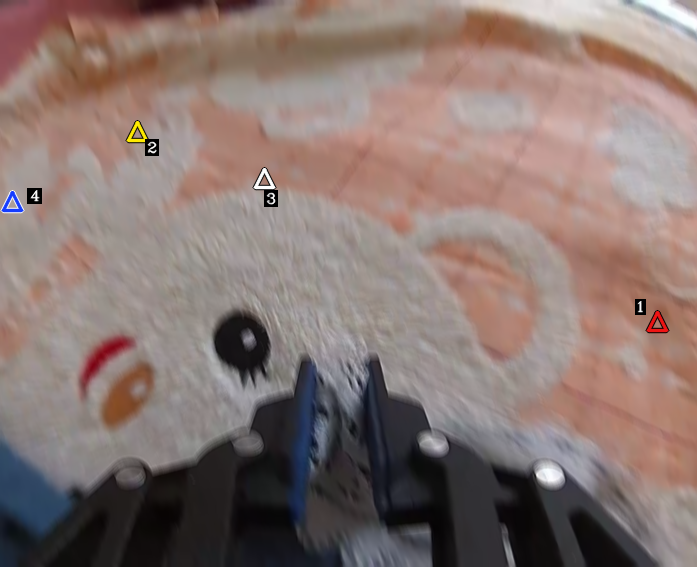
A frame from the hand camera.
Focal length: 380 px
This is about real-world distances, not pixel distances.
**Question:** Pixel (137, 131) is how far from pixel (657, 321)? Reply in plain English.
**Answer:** About 404 millimeters.

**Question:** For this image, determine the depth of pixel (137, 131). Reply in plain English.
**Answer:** Maybe 283 millimeters.

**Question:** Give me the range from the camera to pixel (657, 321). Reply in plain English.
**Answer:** 149 millimeters.

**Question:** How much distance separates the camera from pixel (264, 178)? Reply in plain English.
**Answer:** Maybe 223 millimeters.

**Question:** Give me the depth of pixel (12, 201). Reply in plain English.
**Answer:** 255 millimeters, roughly.

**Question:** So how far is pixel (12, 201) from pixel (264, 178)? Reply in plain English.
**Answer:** 275 millimeters or so.

